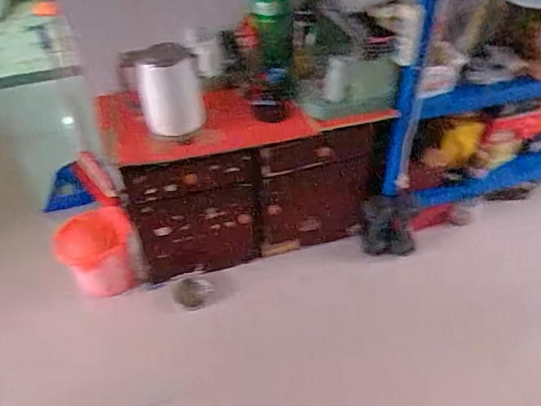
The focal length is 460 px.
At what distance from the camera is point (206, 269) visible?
1.579 metres

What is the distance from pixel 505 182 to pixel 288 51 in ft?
3.346

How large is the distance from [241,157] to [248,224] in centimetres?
25.9

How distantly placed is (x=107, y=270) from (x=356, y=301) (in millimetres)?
899

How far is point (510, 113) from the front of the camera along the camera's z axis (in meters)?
1.614

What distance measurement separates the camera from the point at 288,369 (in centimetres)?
173.6

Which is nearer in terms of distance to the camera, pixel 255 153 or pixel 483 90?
pixel 255 153

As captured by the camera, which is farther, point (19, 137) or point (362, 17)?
point (19, 137)

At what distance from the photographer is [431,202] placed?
1.719 meters

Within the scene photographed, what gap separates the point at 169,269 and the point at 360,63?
88.6 cm

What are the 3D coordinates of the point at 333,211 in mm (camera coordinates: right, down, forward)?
(225, 30, 1654)

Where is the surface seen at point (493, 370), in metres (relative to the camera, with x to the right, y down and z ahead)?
(0.882, 0.663, 1.841)

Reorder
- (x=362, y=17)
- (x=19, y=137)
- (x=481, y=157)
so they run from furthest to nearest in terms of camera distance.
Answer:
(x=19, y=137) > (x=481, y=157) > (x=362, y=17)

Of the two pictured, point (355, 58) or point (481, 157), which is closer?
point (355, 58)

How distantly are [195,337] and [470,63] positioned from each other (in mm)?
1271

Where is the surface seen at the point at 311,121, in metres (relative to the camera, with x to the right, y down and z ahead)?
(0.122, -0.242, 1.374)

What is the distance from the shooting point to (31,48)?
2042 mm

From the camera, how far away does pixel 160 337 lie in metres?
1.571

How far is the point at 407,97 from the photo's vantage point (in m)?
1.407

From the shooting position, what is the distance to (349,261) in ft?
5.709

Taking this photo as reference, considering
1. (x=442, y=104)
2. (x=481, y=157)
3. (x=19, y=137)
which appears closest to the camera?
(x=442, y=104)

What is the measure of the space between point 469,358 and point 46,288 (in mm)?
1583

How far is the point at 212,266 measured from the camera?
158.0 centimetres
